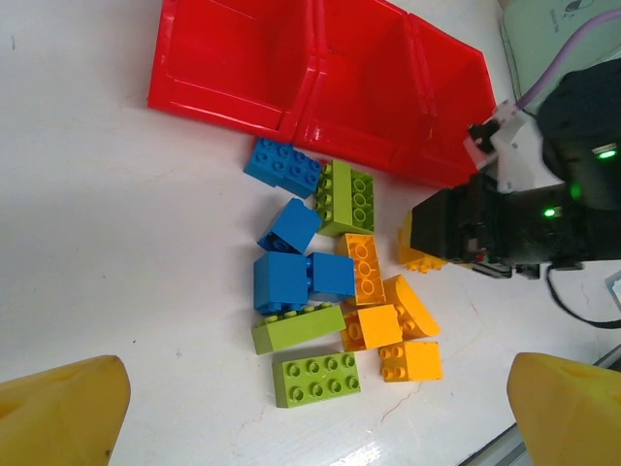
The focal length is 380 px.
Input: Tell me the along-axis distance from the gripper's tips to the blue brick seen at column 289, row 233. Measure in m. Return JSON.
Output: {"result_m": 0.200}
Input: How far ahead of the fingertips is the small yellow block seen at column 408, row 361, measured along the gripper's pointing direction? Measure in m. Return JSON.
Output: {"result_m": 0.166}
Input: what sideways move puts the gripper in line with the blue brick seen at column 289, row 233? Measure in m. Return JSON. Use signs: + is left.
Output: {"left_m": 0.020}
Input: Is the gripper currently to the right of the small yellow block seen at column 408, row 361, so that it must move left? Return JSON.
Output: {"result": false}
